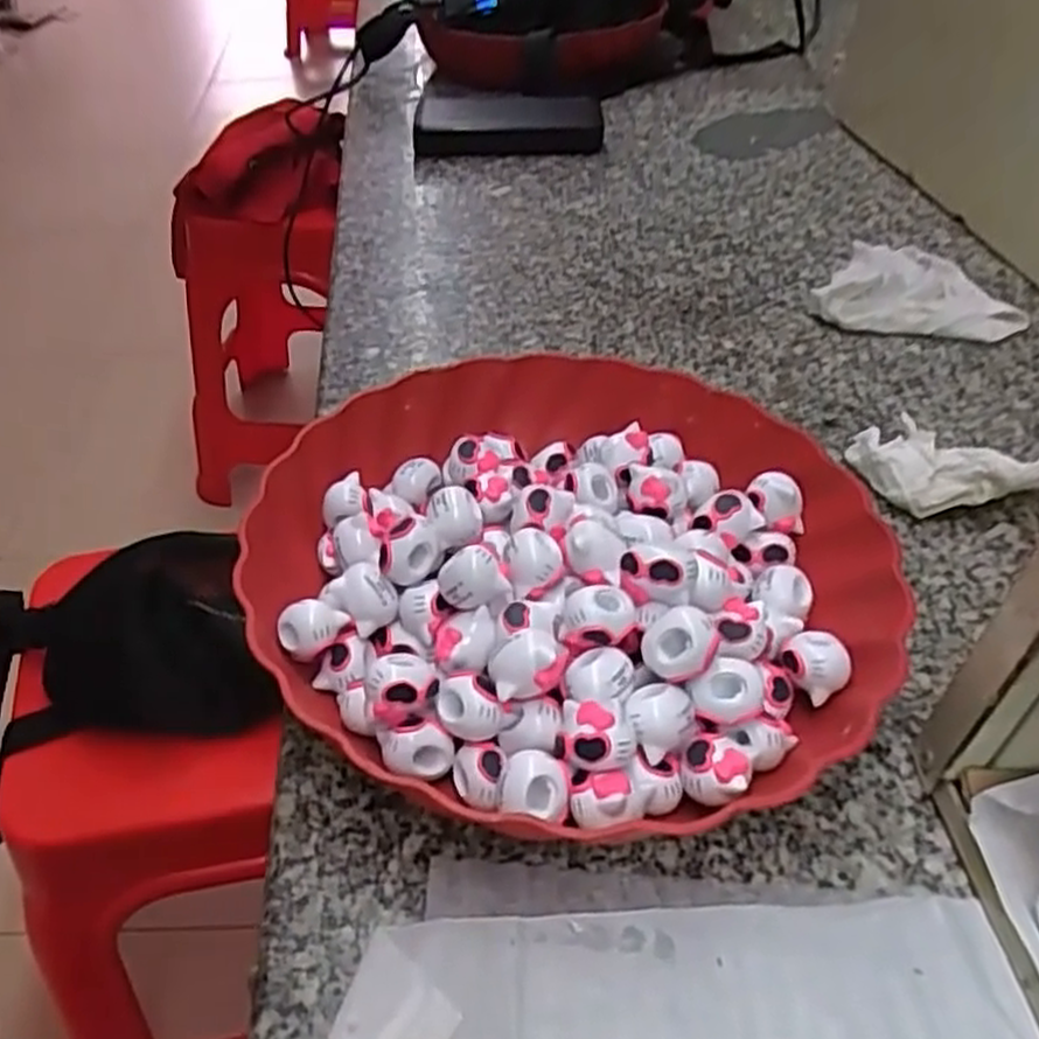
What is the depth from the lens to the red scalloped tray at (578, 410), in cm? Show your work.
Edge pixels: (238, 598), (913, 598)
True span across the view ≈ 27.6 cm
Apparent span = 913 - 238 = 675 px
Focal length ≈ 900 px
Distance = focal length × true span / apparent span = 900 × 27.6 / 675 = 36.8 cm
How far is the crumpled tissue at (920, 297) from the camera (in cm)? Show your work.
Edge pixels: (810, 294), (1028, 318)
True span across the view ≈ 13.4 cm
Apparent span = √((1028 - 810)² + (318 - 294)²) = 219 px
Distance = focal length × true span / apparent span = 900 × 13.4 / 219 = 55.1 cm
